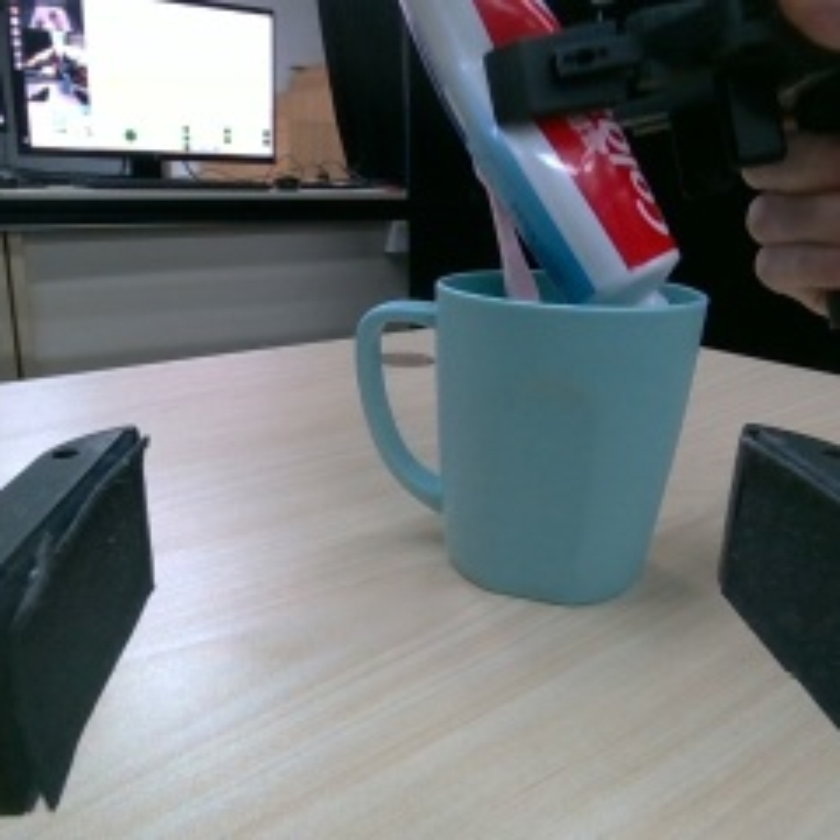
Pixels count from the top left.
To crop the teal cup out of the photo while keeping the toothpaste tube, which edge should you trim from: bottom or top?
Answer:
bottom
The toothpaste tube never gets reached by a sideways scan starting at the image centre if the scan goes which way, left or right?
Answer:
left
